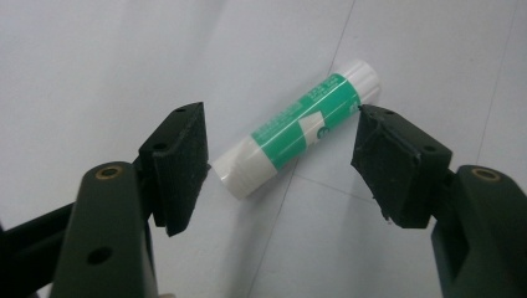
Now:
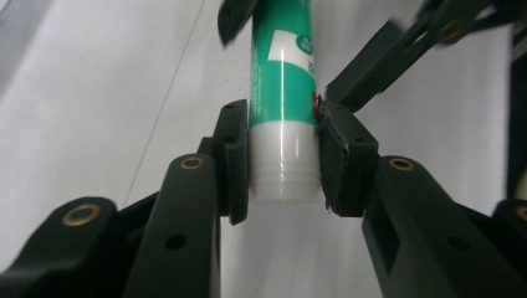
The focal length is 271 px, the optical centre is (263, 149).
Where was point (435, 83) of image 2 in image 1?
out of view
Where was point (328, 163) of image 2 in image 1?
on the gripper
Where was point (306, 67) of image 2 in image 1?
moved
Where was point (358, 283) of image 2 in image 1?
out of view
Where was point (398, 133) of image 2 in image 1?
out of view
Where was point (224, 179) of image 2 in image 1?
on the gripper
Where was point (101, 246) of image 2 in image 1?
on the gripper
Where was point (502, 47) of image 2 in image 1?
out of view
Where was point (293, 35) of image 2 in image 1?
moved
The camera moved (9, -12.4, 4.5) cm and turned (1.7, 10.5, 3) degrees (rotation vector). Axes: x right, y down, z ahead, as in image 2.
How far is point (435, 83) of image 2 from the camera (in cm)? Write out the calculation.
Same point in image 1: out of view, so can't triangulate
Estimated depth ≈ 16.5 cm
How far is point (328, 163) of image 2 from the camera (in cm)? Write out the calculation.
Same point in image 1: it moves with the camera, so can't triangulate
Estimated depth ≈ 8.0 cm
